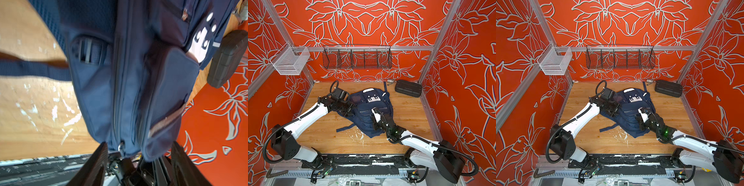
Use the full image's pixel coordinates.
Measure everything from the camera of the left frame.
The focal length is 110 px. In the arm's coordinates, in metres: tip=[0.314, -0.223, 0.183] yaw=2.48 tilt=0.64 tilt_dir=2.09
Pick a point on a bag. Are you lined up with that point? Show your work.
Bag: at (132, 67)
Spot straight below the gripper: (98, 85)
Error right in the picture ≈ 0.037 m
Error up in the picture ≈ 0.030 m
Picture right, in the arm's axes = (cos(yaw), sin(yaw)) = (cos(2.48), sin(2.48)) = (-0.789, 0.614)
Picture up, in the arm's axes = (-sin(yaw), cos(yaw)) = (-0.614, -0.789)
Move = error right · picture right + error up · picture up = 0.037 · (-0.789, 0.614) + 0.030 · (-0.614, -0.789) = (-0.048, -0.001) m
Goal = tip + move = (0.314, -0.223) + (-0.048, -0.001) = (0.266, -0.224) m
Length of the move = √((-0.048)² + (-0.001)²) = 0.048 m
Lined up (within 0.02 m)? 0.048 ≥ 0.02, so no
